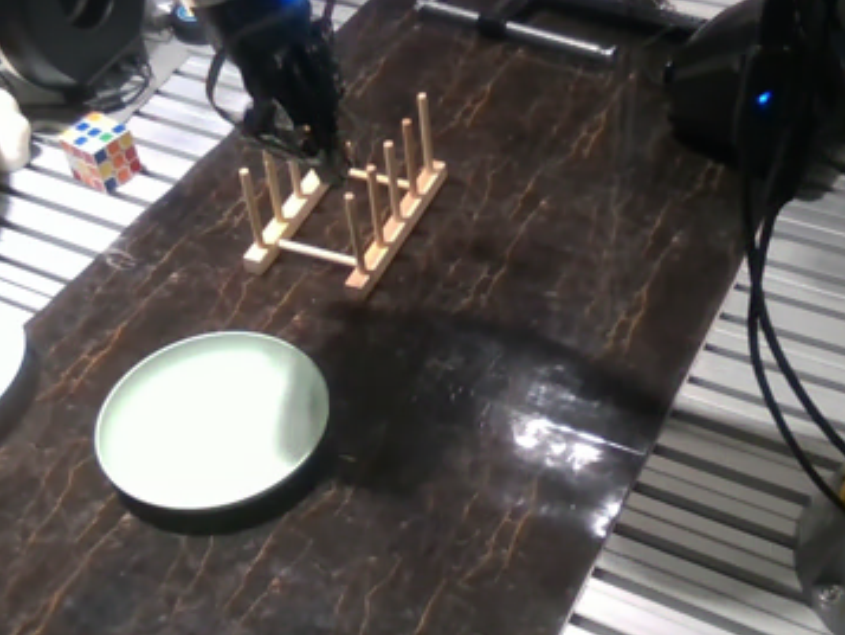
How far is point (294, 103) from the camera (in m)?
0.762
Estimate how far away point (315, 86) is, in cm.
78.3
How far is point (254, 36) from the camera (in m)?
0.709
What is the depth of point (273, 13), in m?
0.703
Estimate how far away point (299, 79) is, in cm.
75.0
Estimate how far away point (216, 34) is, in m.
0.713
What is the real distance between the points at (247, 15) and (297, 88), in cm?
6.9
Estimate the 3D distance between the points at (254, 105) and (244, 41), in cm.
4.4
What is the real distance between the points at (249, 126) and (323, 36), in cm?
10.9
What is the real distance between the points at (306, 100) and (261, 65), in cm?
4.6
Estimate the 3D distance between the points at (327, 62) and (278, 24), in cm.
9.7
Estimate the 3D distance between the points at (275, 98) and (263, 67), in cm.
2.3
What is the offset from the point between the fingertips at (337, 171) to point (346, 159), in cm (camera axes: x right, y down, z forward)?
0.8, -0.8, -0.5
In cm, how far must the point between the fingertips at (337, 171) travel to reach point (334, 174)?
1.8
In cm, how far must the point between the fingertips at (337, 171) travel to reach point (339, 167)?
1.9
